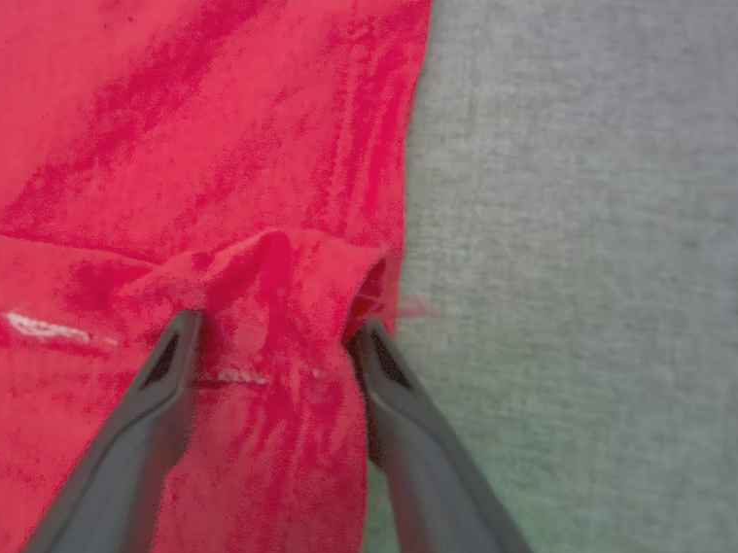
Compared with the point at x=465, y=91, is the point at x=335, y=408 farther from the camera?
(A) Yes
(B) No
Answer: B
Which of these two is further from the camera: the point at x=478, y=102, the point at x=294, y=355?
(A) the point at x=478, y=102
(B) the point at x=294, y=355
Answer: A
How far away from the viewer does the point at x=177, y=374 sit?
(A) 11.4 cm
(B) 5.8 cm
(C) 16.1 cm
(D) 8.1 cm
Answer: D
Compare the point at x=695, y=166 with the point at x=735, y=540: which one is closer to the camera?
(A) the point at x=735, y=540
(B) the point at x=695, y=166
Answer: A
